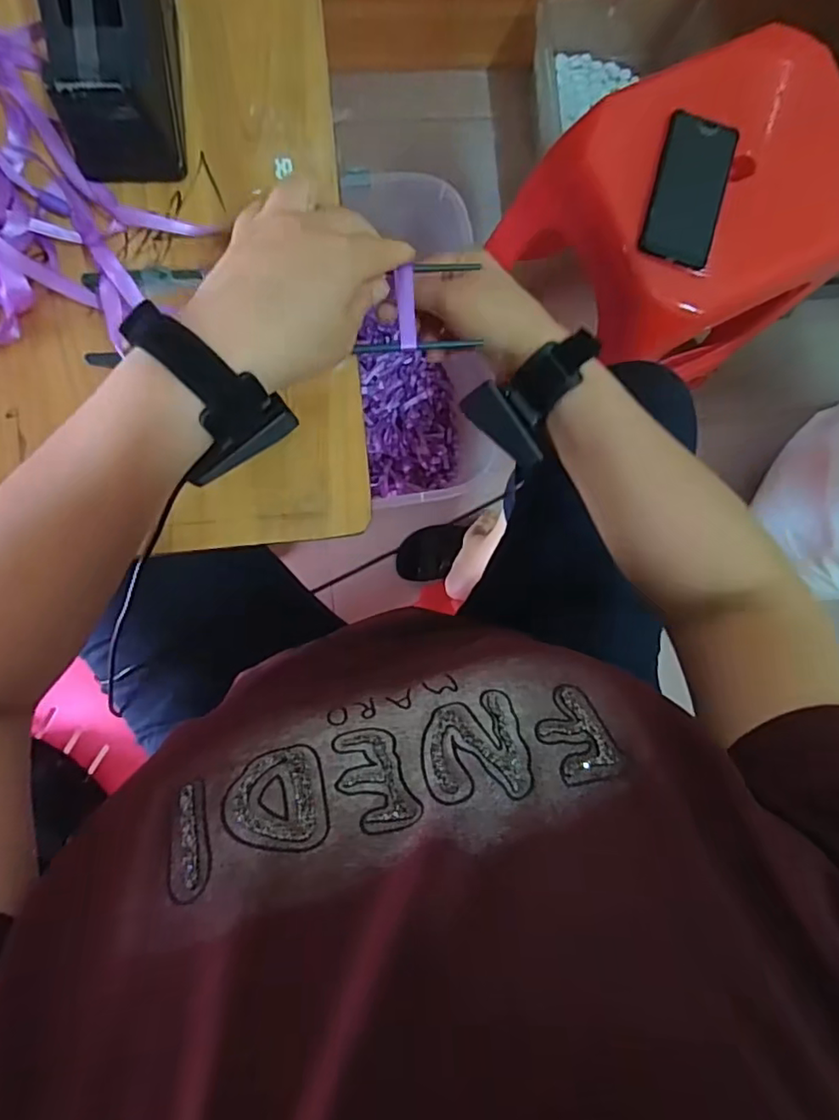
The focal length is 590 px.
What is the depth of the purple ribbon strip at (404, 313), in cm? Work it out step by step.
Edge pixels: (403, 266), (407, 351)
True size across the line of sight ~ 5.3 cm
Apparent size = sqrt((407 - 403)**2 + (351 - 266)**2) = 85 px
Depth = focal length * true size / apparent size = 590 * 5.3 / 85 = 36.8 cm
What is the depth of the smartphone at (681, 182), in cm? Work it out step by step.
Edge pixels: (707, 119), (669, 263)
True size across the line of sight ~ 15.5 cm
Apparent size = sqrt((707 - 669)**2 + (263 - 119)**2) = 149 px
Depth = focal length * true size / apparent size = 590 * 15.5 / 149 = 61.4 cm
